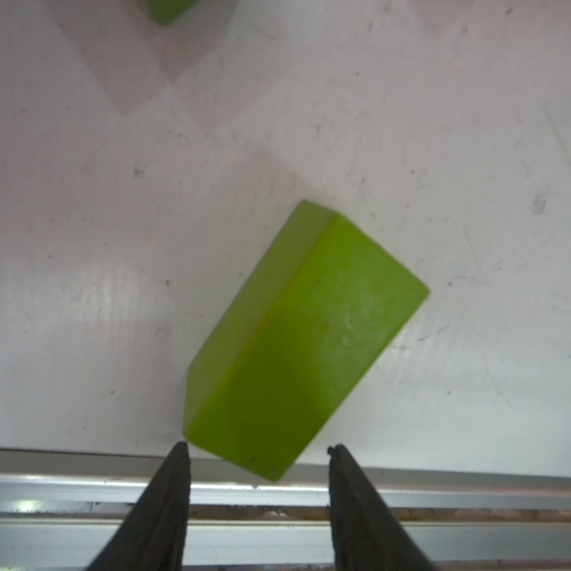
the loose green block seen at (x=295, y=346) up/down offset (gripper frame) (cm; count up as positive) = 4.0
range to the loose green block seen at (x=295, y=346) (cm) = 7.6
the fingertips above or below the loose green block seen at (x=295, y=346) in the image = below
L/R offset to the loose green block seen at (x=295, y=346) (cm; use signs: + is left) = -1.0
